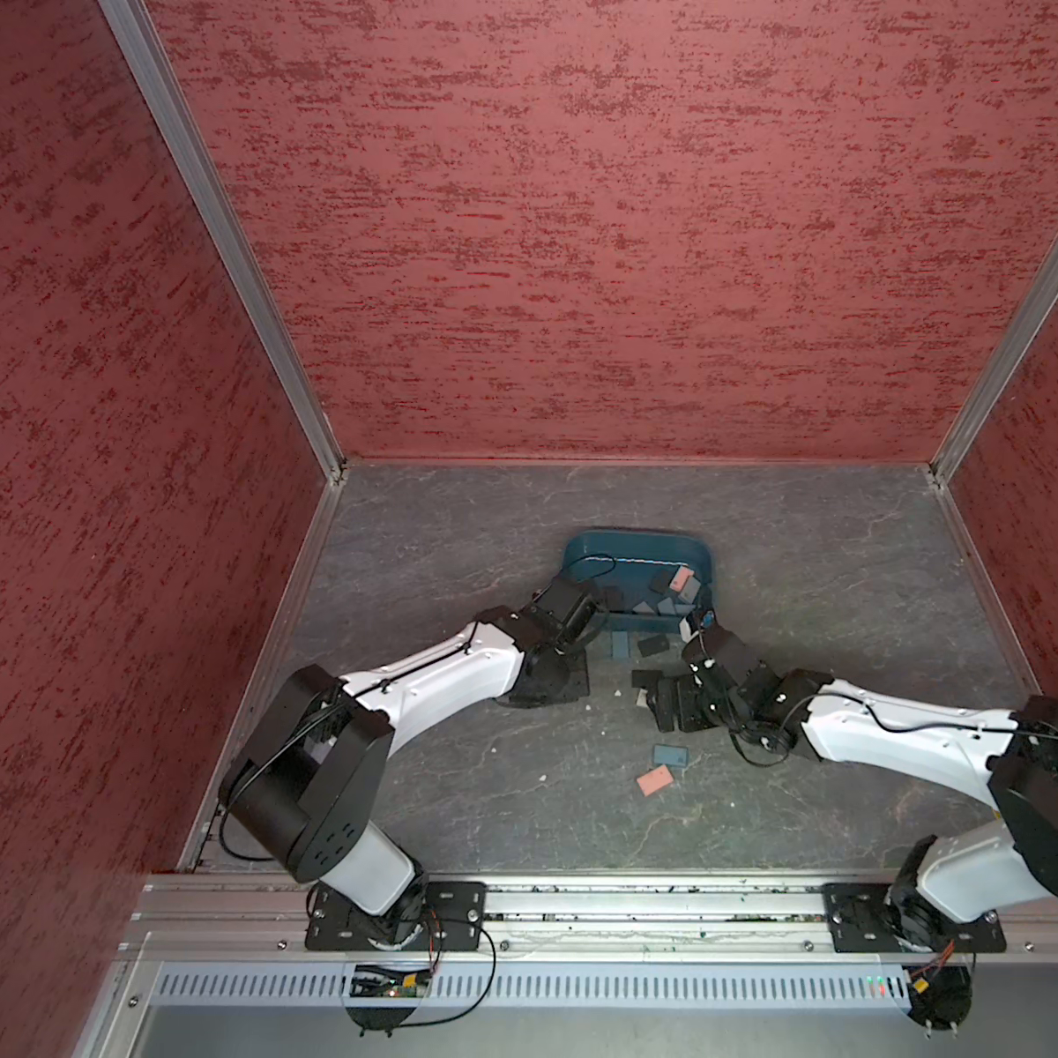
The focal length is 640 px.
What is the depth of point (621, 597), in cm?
103.2
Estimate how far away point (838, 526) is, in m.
1.149
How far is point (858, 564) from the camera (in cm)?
109.2
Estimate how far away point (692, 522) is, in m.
1.145
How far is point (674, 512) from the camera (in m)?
1.161
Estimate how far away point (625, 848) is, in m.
0.807
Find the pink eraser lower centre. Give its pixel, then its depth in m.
(659, 778), 0.854 m
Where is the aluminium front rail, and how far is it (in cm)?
(525, 916), 76.9 cm
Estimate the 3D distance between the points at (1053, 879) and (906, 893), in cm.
23.1
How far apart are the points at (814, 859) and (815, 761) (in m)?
0.270
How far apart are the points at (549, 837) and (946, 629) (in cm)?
68.3
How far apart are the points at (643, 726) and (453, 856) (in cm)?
29.5
